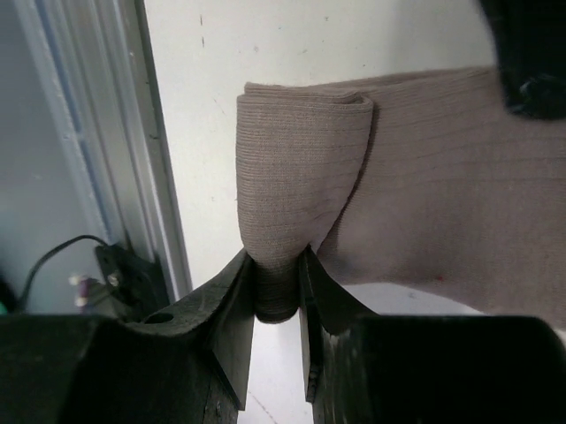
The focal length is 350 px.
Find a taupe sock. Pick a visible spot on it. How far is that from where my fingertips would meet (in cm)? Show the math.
Where the fingertips would meet: at (277, 253), depth ≈ 14.9 cm
Taupe sock: at (453, 212), depth ≈ 11.5 cm
Ahead = object depth - fingertip depth = 11.5 - 14.9 = -3.4 cm
Right of the fingertips ≈ 5.9 cm
Down from the fingertips ≈ -1.8 cm
Straight-line distance = sqrt(ahead^2 + right^2 + down^2) = sqrt((-3.4)^2 + 5.9^2 + (-1.8)^2) = 7.0 cm
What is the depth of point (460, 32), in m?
0.096
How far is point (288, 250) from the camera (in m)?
0.126
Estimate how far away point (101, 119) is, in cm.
20.5
